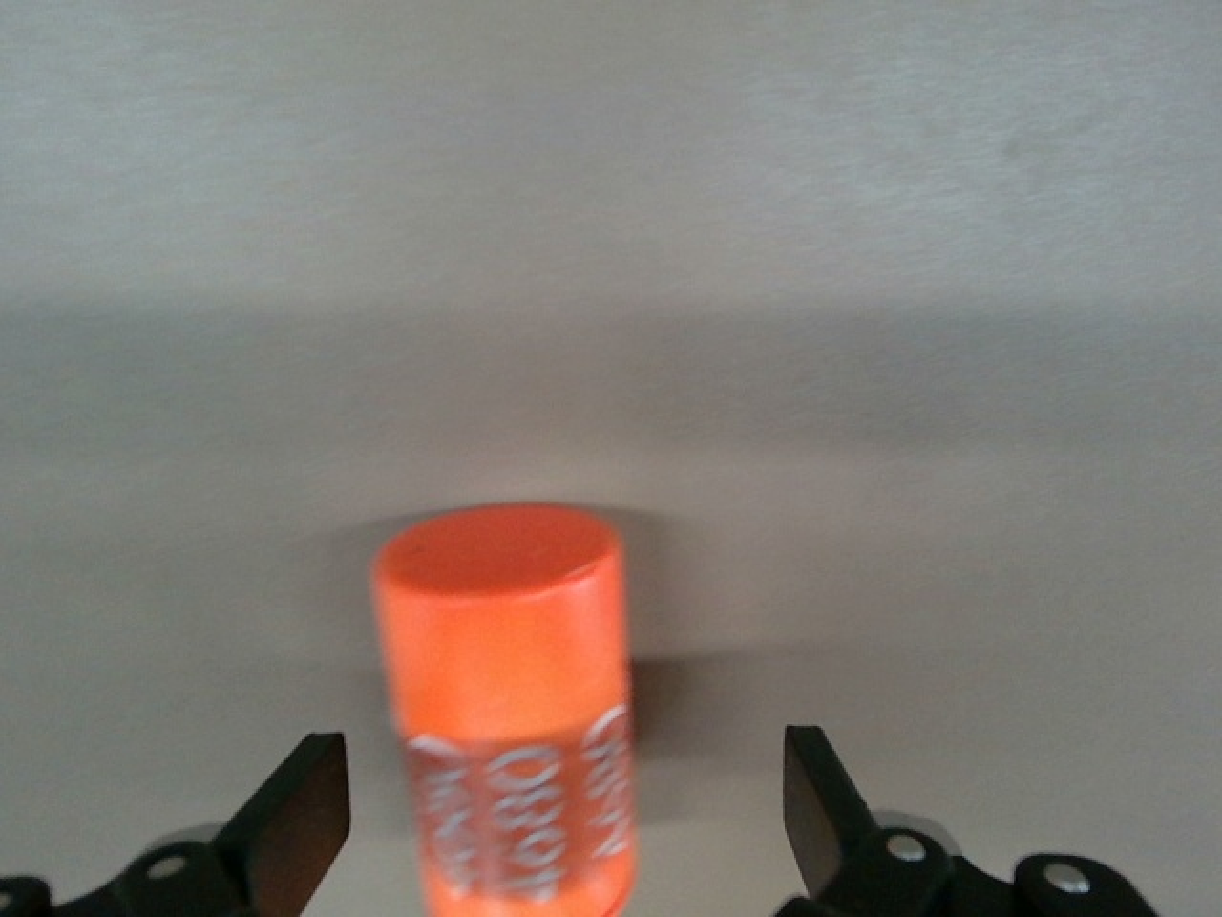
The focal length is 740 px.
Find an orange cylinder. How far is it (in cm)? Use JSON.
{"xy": [499, 600], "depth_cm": 12.6}
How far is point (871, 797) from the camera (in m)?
0.192
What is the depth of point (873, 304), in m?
0.155
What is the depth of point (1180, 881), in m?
0.208
